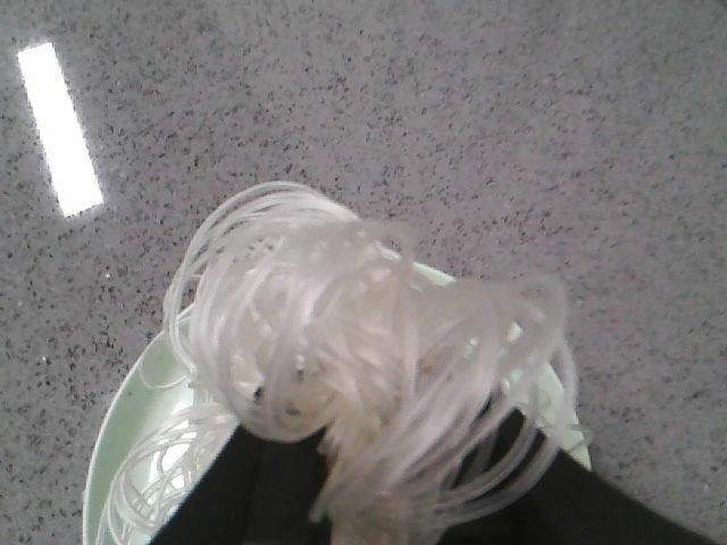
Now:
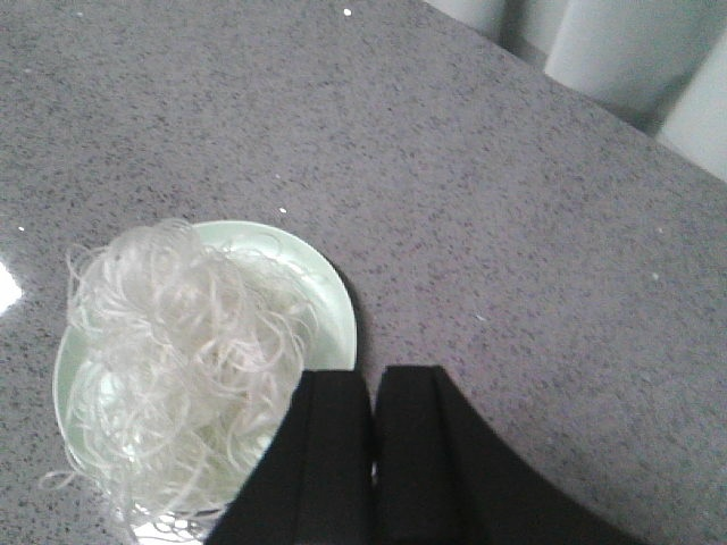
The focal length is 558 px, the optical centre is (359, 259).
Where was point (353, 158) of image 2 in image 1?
[606, 215]
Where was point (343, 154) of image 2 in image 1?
[591, 205]
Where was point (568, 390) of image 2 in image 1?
out of view
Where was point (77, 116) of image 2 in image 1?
[233, 45]
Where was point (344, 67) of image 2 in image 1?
[611, 78]
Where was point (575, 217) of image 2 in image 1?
out of view
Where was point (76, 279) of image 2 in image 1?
[173, 273]
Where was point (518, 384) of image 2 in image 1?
out of view
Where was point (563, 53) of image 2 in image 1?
out of view
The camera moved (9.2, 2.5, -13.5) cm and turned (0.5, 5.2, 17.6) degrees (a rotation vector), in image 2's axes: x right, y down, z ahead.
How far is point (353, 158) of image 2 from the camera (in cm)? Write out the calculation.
Same point in image 1: (606, 215)
Lens distortion: small
With the camera's turn undone = (606, 215) rotated by (-0.5, -5.2, -17.6) degrees = (525, 159)
Shift in x = 525 - 353 = 172 px
Pixels from centre = 525 - 359 = 166 px
Depth = (focal length * move right - pixels from centre * move ahead) / shift = (558 * 9.2 - 166 * (-13.5)) / 172 = (5133.6 - (-2241)) / 172 = 7374.6 / 172 = 42.9 cm
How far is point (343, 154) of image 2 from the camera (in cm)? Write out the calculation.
Same point in image 1: (591, 205)
Lens distortion: small
With the camera's turn undone = (591, 205) rotated by (-0.5, -5.2, -17.6) degrees = (509, 154)
Shift in x = 509 - 343 = 166 px
Pixels from centre = 509 - 359 = 150 px
Depth = (focal length * move right - pixels from centre * move ahead) / shift = (558 * 9.2 - 150 * (-13.5)) / 166 = (5133.6 - (-2025)) / 166 = 7158.6 / 166 = 43.1 cm
